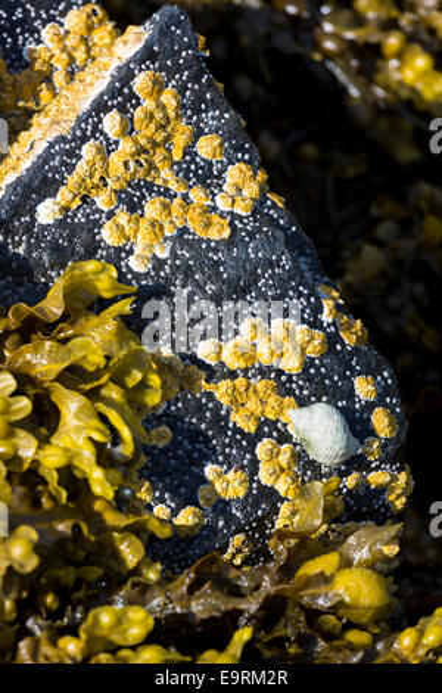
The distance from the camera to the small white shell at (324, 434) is 37.7 cm.
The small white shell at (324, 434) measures 1.8 cm across.
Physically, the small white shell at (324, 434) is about 2.7 cm in length.
